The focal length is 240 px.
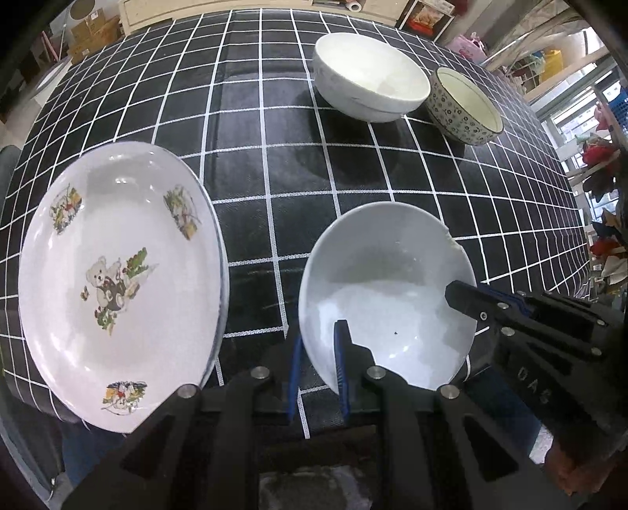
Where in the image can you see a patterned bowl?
[465, 108]

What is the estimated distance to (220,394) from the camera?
0.223 feet

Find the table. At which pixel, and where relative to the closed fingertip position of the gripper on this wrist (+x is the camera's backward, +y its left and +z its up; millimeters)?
[275,177], offset (-48, 33, 102)

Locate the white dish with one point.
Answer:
(387, 298)

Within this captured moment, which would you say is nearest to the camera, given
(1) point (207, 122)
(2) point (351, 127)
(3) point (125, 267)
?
(3) point (125, 267)

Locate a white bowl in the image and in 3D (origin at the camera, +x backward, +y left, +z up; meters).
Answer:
(369,79), at (-0.193, -0.053, 0.191)

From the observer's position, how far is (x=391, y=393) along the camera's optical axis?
0.07m

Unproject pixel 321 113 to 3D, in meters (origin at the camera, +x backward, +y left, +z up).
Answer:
(-0.200, -0.003, 0.143)

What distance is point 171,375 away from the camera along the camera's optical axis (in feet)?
0.41

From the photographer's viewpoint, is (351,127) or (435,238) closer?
(435,238)

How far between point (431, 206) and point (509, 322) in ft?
0.45

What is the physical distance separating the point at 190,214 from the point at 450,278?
16.9 cm

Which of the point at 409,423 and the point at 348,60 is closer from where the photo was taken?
the point at 409,423

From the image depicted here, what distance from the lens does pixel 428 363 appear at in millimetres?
142

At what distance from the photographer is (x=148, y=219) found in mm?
138

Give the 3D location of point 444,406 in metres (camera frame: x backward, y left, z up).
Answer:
(-0.057, -0.038, -0.043)

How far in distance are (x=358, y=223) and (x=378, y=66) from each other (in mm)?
191

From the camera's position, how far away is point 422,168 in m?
0.21

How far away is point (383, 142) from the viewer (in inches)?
8.25

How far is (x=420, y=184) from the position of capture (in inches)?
8.27

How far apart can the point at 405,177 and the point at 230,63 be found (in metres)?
0.23
